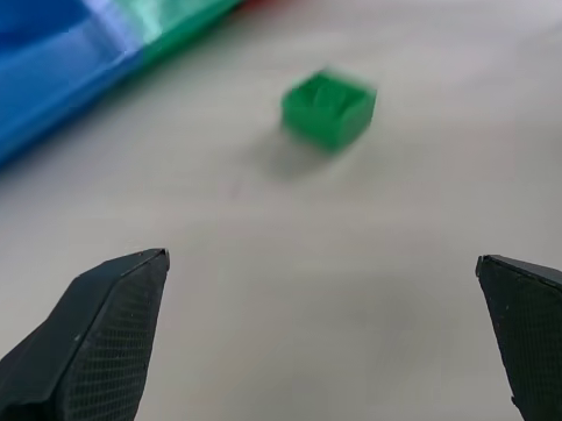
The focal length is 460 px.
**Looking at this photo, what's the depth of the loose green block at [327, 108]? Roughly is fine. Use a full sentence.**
The loose green block at [327, 108] is at a depth of 21 cm.

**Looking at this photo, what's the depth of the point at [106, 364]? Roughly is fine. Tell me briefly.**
The point at [106, 364] is at a depth of 7 cm.

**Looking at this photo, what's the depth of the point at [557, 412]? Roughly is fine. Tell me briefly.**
The point at [557, 412] is at a depth of 7 cm.

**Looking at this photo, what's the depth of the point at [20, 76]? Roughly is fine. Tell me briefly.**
The point at [20, 76] is at a depth of 17 cm.

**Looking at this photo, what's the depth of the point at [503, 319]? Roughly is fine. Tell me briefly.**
The point at [503, 319] is at a depth of 9 cm.

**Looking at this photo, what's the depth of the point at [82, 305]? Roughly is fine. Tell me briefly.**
The point at [82, 305] is at a depth of 7 cm.

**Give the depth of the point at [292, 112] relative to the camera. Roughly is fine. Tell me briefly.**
The scene depth at the point at [292, 112] is 22 cm.

